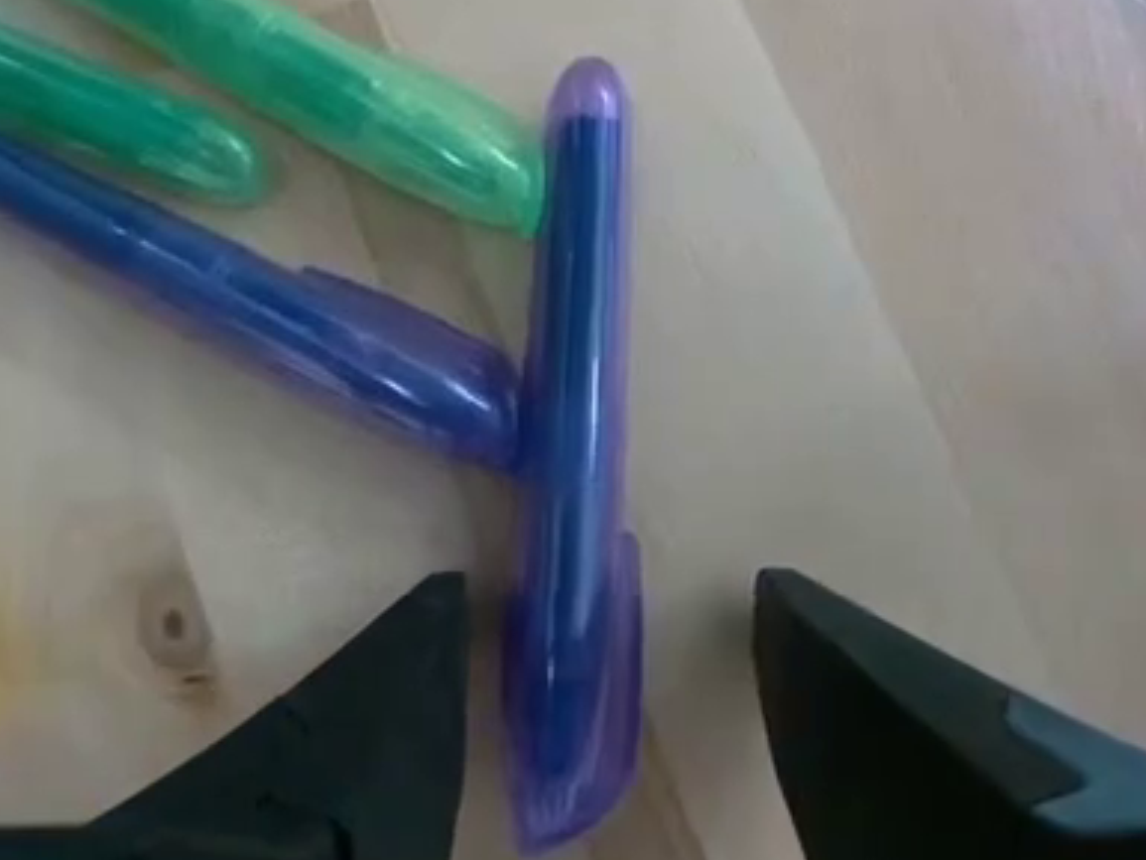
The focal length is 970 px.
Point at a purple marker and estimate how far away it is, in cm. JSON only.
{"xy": [573, 662], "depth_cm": 10.1}
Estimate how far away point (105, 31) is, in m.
0.122
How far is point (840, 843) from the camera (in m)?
0.087
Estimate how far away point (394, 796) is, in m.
0.068
